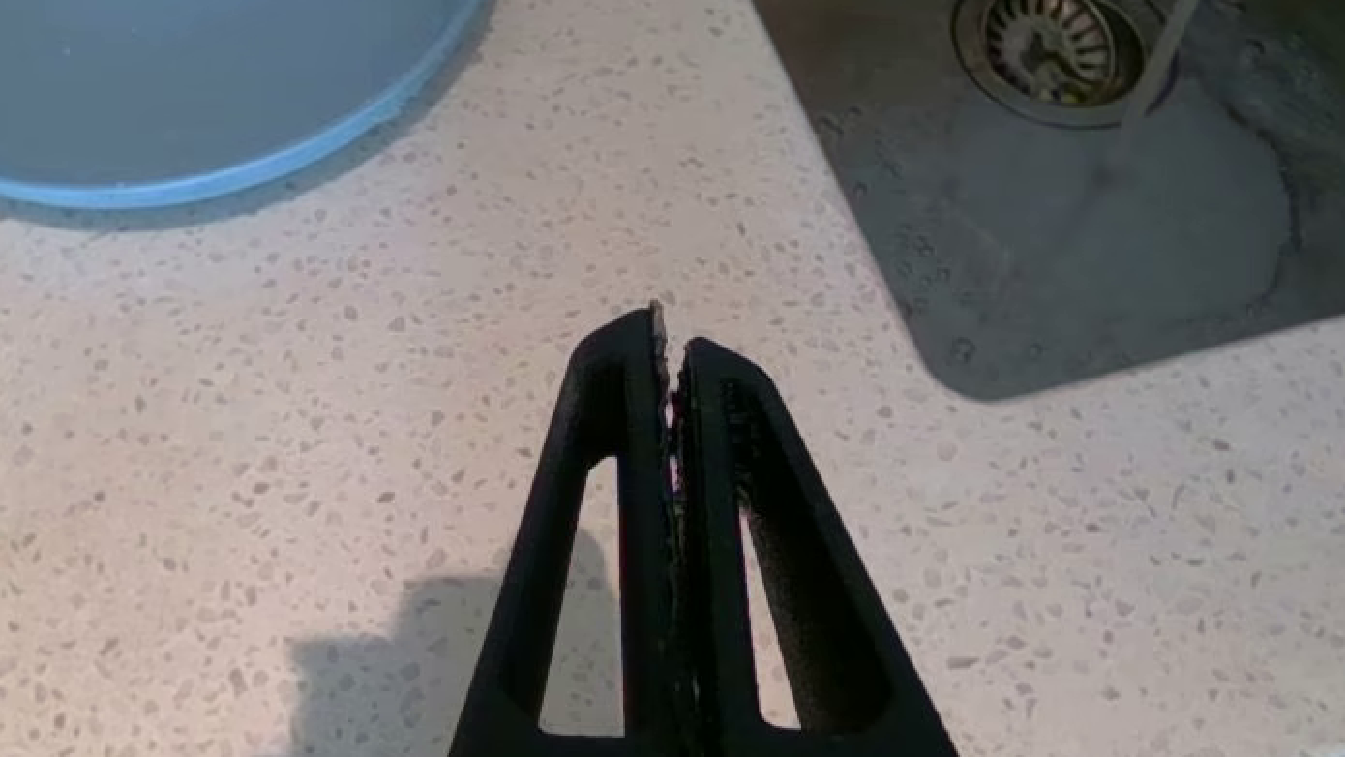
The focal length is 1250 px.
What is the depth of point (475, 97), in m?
0.36
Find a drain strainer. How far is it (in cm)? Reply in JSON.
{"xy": [1053, 22], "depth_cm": 65.5}
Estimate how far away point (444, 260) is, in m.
0.34
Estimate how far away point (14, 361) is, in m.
0.33
